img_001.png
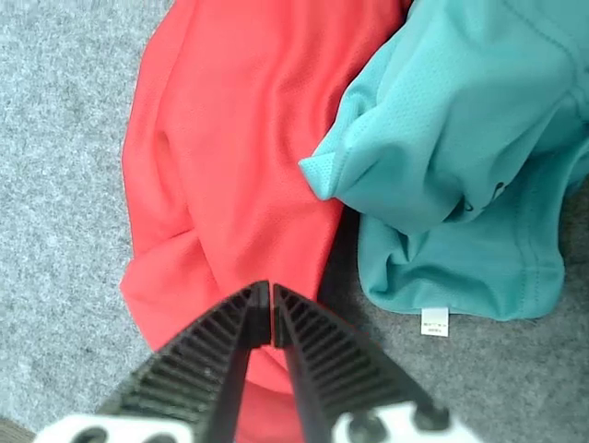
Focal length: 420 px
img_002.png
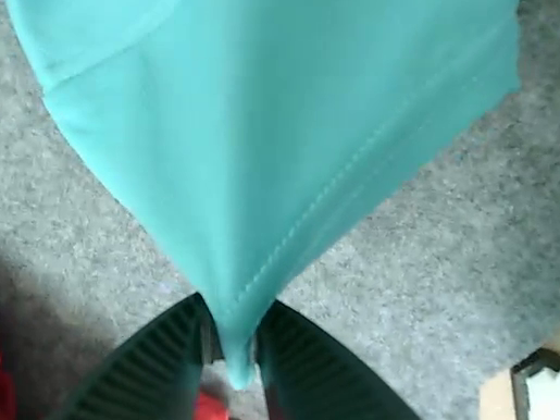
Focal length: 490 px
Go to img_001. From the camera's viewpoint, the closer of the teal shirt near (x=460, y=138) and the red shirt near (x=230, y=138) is the teal shirt.
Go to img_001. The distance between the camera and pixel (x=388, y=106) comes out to 13 centimetres.
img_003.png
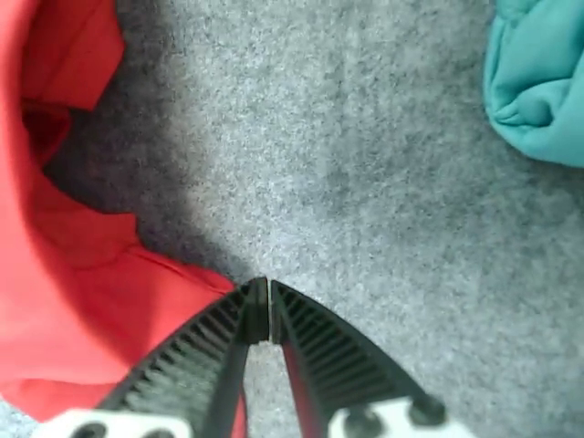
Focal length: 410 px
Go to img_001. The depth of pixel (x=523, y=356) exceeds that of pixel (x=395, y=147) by 10 centimetres.
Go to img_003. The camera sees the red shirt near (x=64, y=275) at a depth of 12 centimetres.
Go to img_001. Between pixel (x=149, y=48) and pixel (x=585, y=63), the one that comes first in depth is pixel (x=585, y=63).
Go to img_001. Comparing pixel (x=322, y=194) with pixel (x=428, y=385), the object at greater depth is pixel (x=428, y=385).
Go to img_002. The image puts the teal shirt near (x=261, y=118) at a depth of 14 centimetres.
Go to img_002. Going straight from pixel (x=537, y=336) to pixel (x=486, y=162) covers 7 centimetres.
